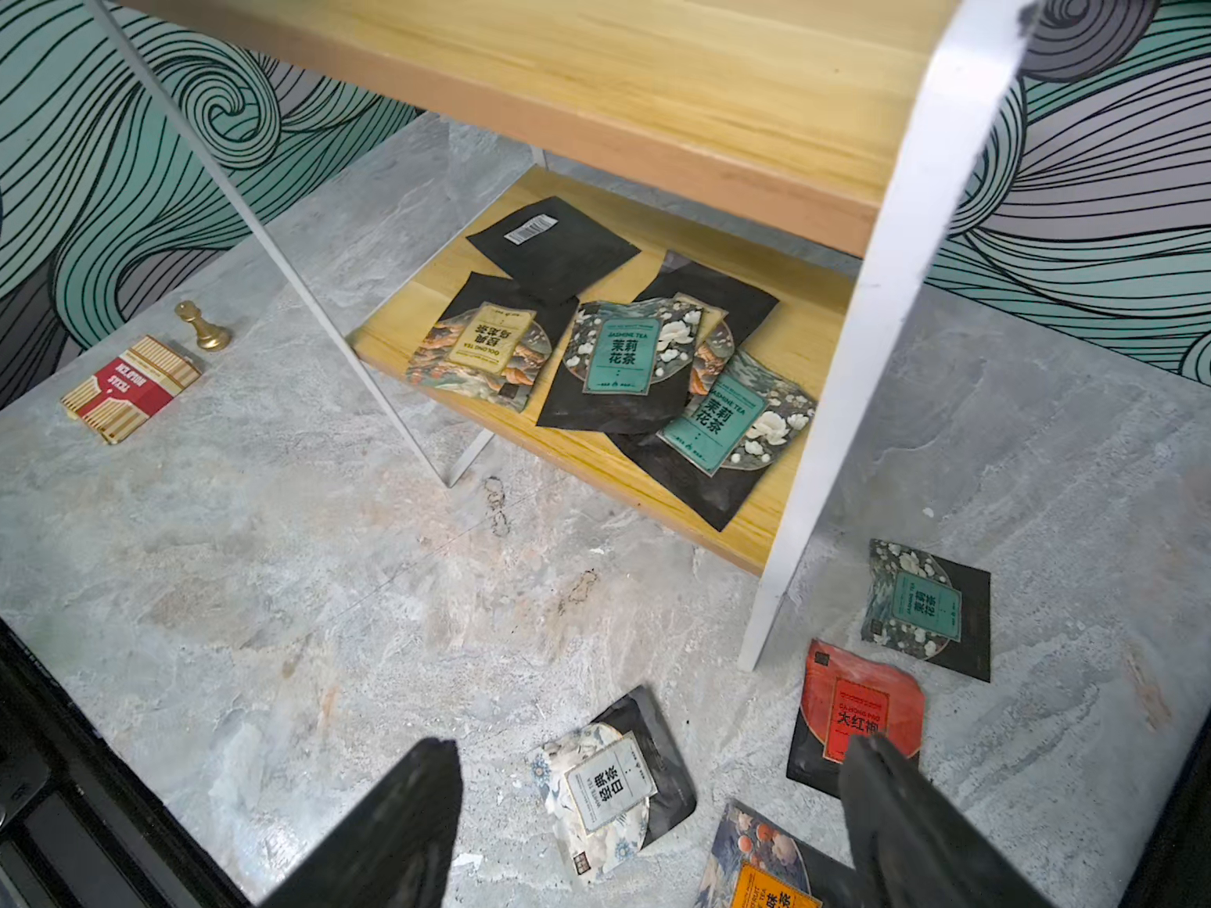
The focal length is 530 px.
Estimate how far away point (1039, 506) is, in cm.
42.4
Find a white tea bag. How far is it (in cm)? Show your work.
Position in the image: (609, 785)
Edge pixels: (553, 822), (676, 747)
Size in pixels = √((676 − 553)² + (822 − 747)²) = 144 px
Physical size ≈ 9.0 cm
Distance = focal length × physical size / size in pixels = 530 × 9.0 / 144 = 33.1 cm
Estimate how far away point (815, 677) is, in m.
0.366
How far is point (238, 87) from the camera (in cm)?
61.8
